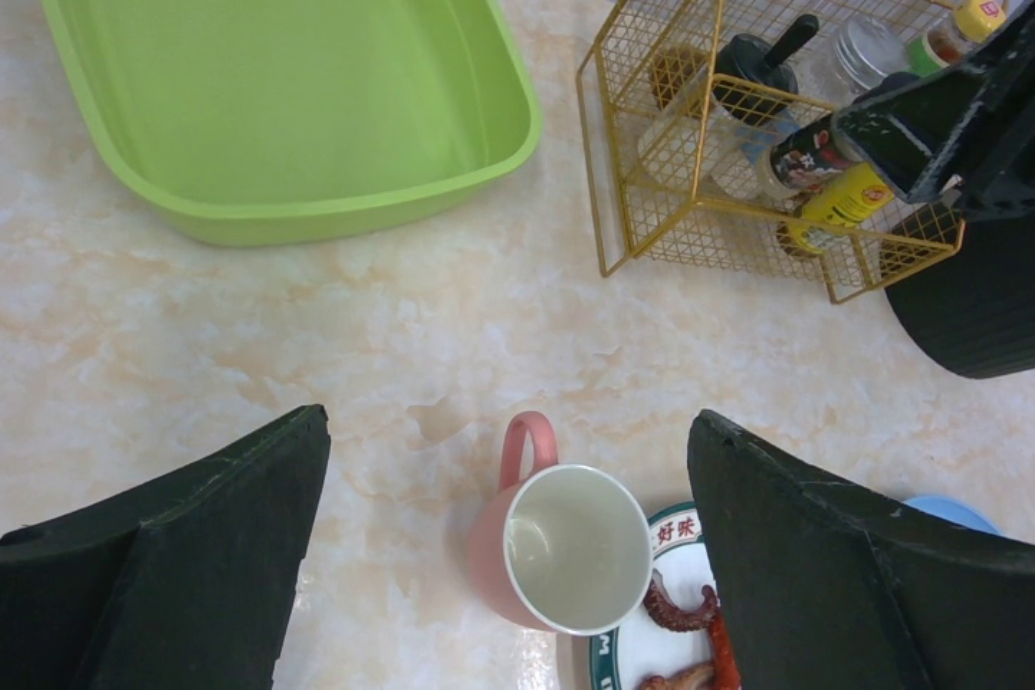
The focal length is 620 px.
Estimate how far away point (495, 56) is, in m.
0.456
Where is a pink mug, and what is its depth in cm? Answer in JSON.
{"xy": [557, 545], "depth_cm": 38.2}
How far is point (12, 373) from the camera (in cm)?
33.6
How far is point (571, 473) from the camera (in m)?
0.324
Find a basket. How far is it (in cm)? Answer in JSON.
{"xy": [709, 237], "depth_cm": 55.9}
